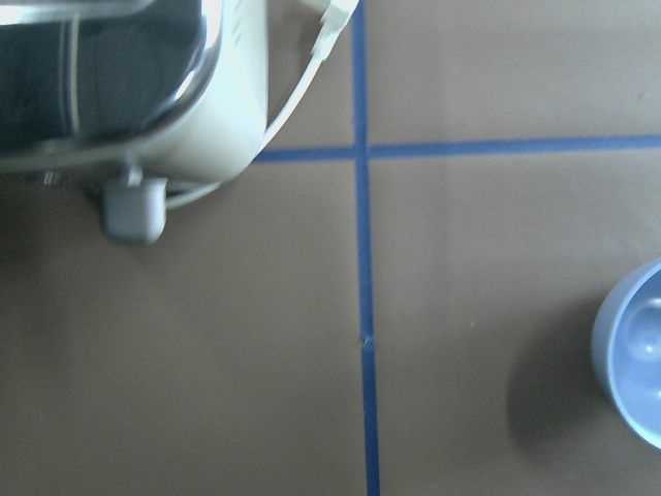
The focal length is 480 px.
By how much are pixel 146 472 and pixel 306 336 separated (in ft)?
0.50

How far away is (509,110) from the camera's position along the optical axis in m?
0.34

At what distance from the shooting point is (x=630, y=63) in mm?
340

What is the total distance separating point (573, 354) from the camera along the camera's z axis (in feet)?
1.15

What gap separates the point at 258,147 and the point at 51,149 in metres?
0.16

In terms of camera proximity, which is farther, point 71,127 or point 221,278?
point 221,278

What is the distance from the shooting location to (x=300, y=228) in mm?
339

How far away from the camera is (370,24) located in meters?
0.33

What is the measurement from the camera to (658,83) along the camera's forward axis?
0.34m

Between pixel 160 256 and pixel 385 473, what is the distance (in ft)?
0.74

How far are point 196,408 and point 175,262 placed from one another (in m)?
0.10

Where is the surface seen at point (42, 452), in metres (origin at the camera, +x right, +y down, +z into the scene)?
(-0.205, 0.144, 0.341)

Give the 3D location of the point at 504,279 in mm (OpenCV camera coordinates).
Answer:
(125, 21, 346)

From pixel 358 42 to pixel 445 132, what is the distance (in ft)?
0.28

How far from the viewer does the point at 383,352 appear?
1.135 feet

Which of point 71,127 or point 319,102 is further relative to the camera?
point 319,102

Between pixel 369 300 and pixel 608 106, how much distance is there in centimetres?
21.9

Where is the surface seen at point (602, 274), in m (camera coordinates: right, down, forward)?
(0.197, 0.017, 0.348)

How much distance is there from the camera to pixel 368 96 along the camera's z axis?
13.21 inches

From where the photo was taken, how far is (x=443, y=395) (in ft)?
1.15

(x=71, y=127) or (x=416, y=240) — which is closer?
(x=71, y=127)
